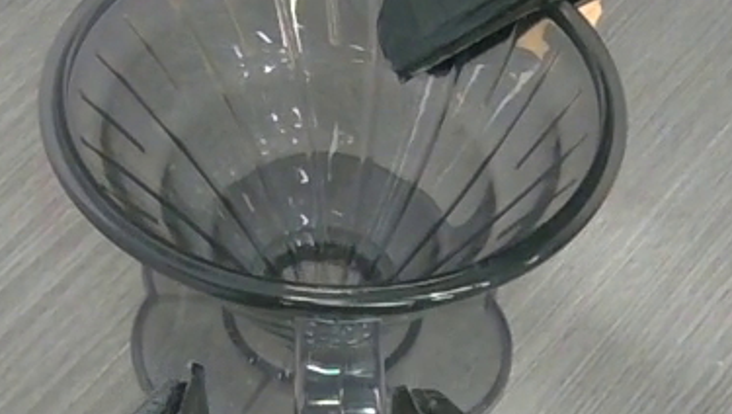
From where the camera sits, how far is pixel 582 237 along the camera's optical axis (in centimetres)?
40.4

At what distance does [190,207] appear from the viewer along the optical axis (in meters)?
0.192

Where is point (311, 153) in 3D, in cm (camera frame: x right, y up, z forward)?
(-1.4, 1.3, 21.0)

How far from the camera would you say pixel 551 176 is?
175 mm

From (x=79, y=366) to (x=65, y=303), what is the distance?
3.0 centimetres

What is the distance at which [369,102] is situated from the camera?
0.206 meters

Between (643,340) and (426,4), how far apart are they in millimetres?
255

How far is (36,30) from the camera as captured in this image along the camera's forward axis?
16.82 inches

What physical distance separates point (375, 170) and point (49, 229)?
0.233 meters

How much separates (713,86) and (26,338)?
0.354 metres

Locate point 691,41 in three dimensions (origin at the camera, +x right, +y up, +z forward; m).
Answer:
(0.165, 0.083, 0.449)

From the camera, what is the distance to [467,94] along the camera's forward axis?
196mm

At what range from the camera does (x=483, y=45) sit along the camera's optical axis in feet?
0.613

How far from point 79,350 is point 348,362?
25.7 cm

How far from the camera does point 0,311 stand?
370 mm

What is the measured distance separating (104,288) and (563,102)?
0.859 ft

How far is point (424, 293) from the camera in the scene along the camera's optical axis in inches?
5.95

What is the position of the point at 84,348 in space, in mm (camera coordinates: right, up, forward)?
(-126, -63, 367)
